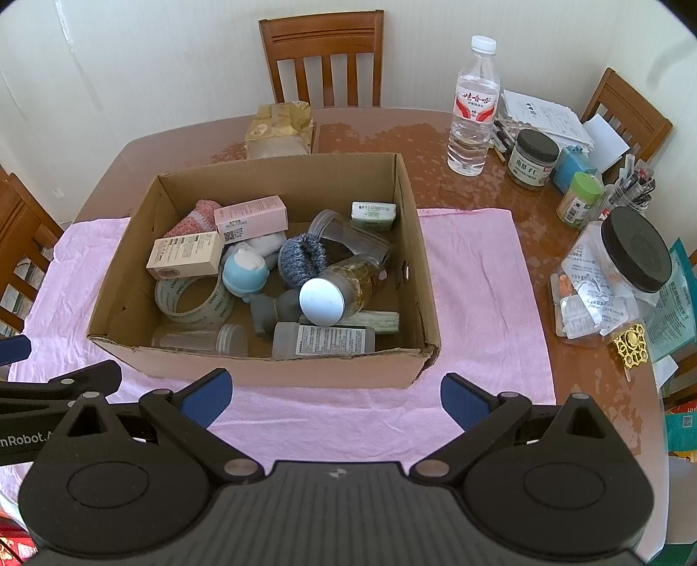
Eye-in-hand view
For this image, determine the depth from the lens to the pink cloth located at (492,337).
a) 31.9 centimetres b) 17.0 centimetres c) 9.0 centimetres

a)

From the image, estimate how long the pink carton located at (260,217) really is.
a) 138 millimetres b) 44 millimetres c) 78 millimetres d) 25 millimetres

c)

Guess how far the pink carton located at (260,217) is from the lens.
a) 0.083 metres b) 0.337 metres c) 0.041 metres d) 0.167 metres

b)

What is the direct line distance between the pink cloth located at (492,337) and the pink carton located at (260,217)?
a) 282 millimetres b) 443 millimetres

a)

